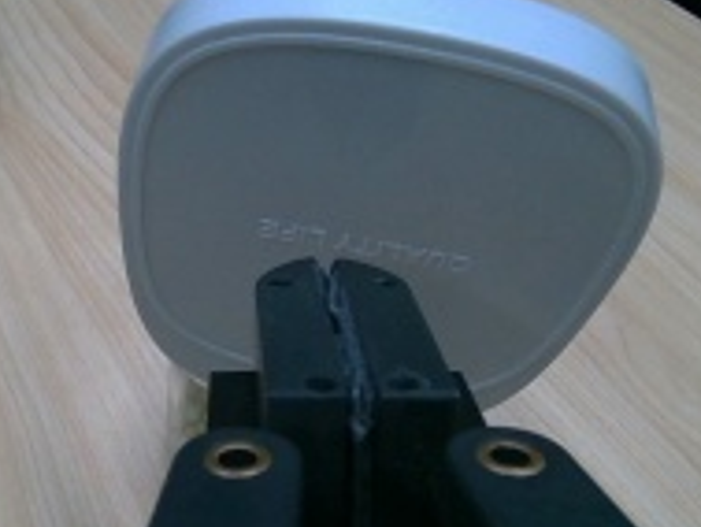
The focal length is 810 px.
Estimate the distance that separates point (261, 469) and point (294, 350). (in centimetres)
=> 2.0
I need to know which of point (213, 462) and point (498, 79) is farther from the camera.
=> point (498, 79)
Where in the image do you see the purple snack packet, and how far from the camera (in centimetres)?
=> can't see any purple snack packet
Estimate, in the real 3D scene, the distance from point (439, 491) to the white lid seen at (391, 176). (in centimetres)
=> 6.2
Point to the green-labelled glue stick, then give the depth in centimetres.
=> no green-labelled glue stick in this image
